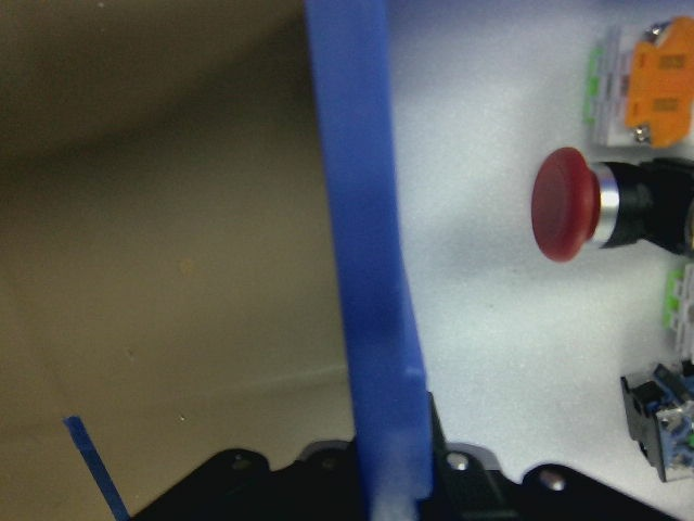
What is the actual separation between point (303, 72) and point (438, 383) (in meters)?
0.17

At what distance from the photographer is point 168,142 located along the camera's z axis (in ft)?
0.76

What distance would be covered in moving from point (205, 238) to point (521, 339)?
0.17 m

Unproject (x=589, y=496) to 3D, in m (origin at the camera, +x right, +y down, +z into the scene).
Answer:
(0.047, 0.047, 0.100)

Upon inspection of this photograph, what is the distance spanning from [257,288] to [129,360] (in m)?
0.08

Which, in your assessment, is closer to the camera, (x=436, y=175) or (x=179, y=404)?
(x=436, y=175)

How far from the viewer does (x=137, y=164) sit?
0.774 feet

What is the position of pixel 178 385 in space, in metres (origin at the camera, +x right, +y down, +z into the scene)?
(-0.095, 0.069, 0.276)

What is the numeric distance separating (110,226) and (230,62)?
0.10m

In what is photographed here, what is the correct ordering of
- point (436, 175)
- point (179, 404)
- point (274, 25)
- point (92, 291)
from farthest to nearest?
point (179, 404)
point (92, 291)
point (436, 175)
point (274, 25)

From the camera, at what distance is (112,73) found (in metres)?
0.22

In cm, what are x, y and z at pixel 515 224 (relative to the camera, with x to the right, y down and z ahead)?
(8.0, -1.8, 24.4)

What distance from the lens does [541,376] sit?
0.27 meters

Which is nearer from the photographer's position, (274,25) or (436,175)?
(274,25)

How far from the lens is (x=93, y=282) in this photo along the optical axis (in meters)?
0.26

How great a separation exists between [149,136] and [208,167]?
30mm

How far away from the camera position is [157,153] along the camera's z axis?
0.768ft

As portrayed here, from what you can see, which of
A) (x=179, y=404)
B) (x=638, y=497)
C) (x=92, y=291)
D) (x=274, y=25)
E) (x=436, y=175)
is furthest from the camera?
(x=179, y=404)

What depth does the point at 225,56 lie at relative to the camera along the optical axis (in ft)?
0.72

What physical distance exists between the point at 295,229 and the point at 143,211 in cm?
7.4

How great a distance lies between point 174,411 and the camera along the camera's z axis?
28.1cm

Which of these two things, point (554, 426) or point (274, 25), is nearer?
point (274, 25)

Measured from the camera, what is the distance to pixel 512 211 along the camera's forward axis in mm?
242
